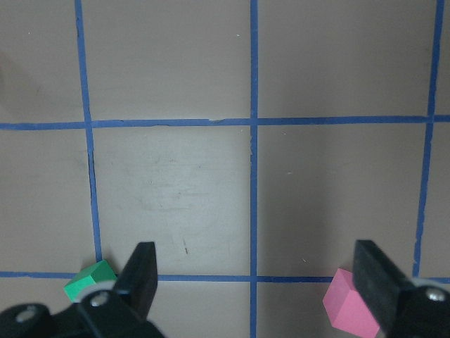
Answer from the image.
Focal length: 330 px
Measured horizontally, which is nearer the right border of the photo: the pink cube @ (349, 313) or the green cube @ (99, 272)?
The pink cube.
Imagine a barrier running down the right edge of the frame. Which would be nearer to it sideways, the green cube @ (99, 272) or the pink cube @ (349, 313)?
The pink cube.
